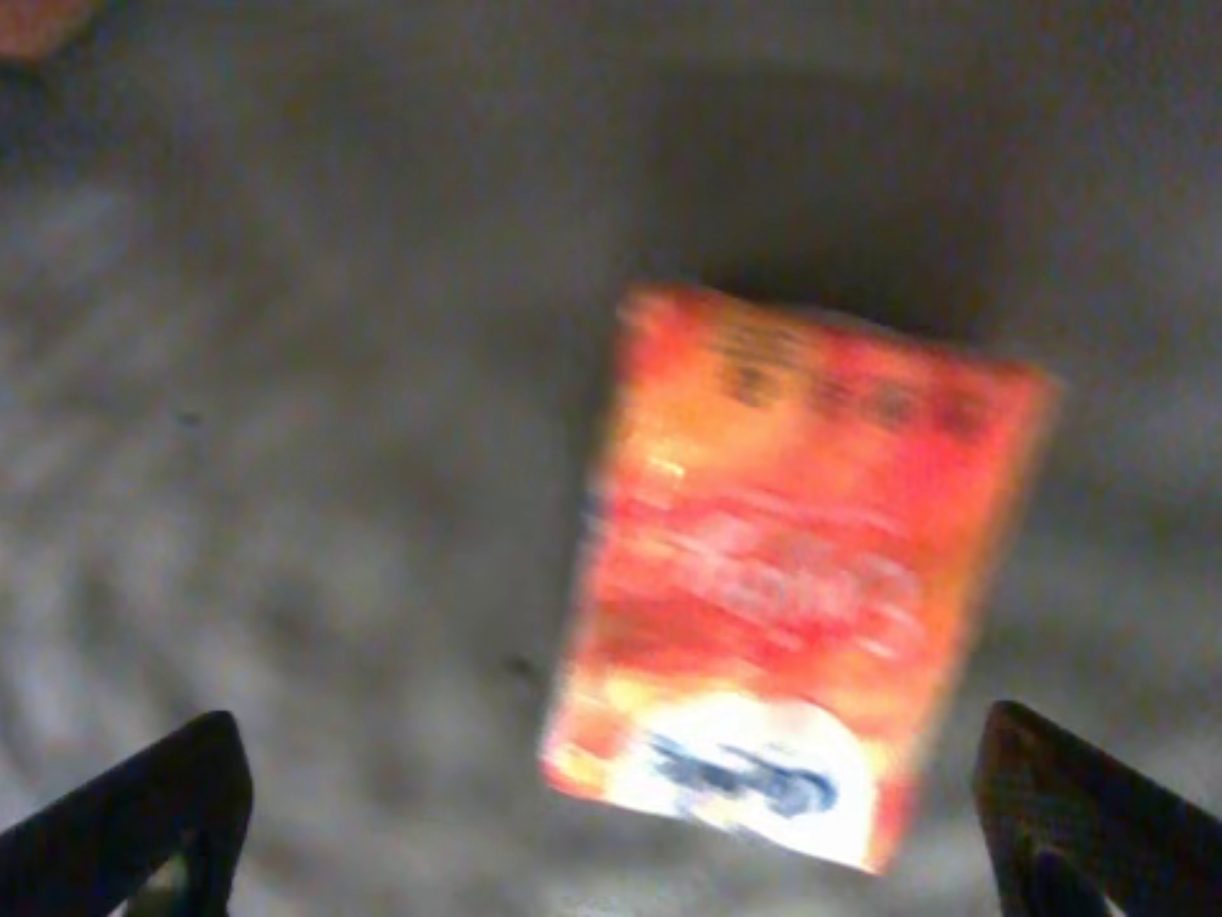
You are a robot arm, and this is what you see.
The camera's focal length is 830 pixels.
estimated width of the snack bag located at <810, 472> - 5 centimetres
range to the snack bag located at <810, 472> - 10 centimetres
